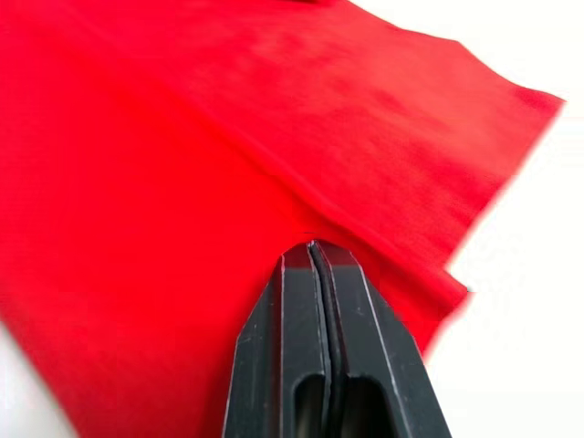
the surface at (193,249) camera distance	10 centimeters
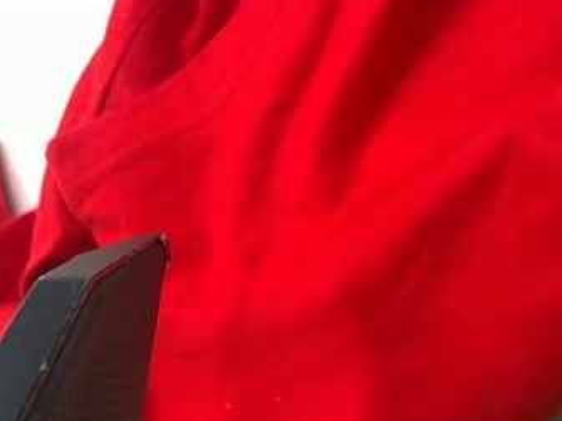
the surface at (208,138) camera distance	14 centimeters
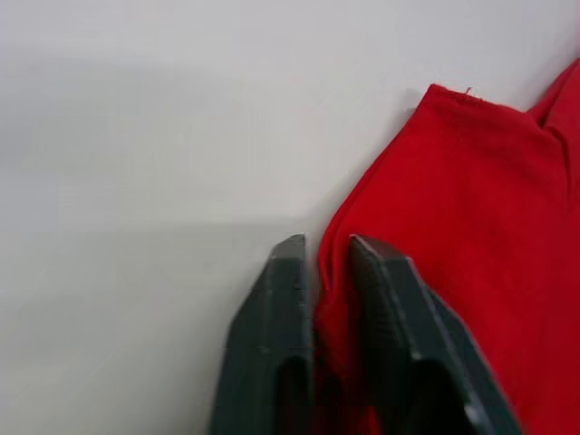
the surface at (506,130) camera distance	12 centimeters
